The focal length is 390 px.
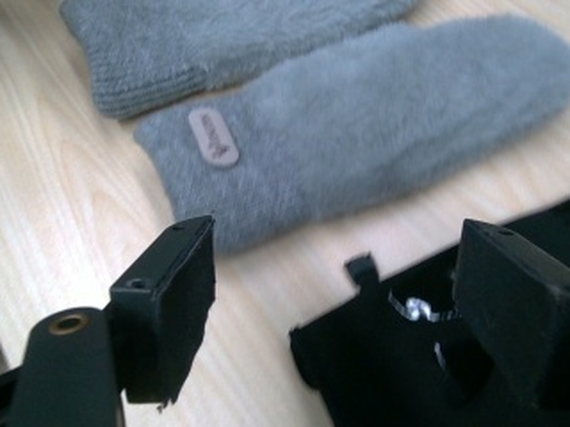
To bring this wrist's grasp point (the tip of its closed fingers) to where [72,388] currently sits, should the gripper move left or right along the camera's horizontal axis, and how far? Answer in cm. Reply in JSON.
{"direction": "left", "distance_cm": 4.1}

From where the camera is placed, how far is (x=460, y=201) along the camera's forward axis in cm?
19.4

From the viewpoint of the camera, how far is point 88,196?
0.692ft

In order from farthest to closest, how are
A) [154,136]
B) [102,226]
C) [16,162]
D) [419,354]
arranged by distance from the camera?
1. [16,162]
2. [102,226]
3. [154,136]
4. [419,354]

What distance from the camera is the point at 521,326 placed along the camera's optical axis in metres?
0.072

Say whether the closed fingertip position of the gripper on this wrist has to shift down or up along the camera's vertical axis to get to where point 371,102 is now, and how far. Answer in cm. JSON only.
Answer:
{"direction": "up", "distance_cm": 6.1}

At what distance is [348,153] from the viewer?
180mm

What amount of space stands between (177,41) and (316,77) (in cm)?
8.3

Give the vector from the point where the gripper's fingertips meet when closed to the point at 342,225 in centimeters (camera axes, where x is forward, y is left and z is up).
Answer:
(8.2, -1.7, 0.1)

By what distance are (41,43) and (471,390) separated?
319mm

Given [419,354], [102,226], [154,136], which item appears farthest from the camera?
[102,226]

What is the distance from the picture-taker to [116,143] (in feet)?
0.736

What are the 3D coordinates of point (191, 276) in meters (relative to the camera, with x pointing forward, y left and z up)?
(0.082, 0.020, -0.013)

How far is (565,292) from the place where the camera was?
0.206 feet

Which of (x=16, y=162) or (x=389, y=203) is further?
(x=16, y=162)

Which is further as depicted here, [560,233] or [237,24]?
[237,24]

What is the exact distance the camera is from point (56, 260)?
197 mm

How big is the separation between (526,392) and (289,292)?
0.392 feet

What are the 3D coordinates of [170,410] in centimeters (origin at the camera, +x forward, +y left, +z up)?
(16.5, 4.8, -8.3)

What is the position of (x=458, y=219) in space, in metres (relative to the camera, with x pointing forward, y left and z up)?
(0.190, -0.087, -0.003)

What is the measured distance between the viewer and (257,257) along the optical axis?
19.0 centimetres

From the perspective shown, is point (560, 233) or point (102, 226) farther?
point (102, 226)

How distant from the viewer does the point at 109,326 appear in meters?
0.067

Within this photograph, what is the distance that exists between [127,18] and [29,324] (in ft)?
0.558

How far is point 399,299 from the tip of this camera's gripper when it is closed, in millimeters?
74

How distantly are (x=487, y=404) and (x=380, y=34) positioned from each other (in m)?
0.189

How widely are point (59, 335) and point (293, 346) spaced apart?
0.374 ft
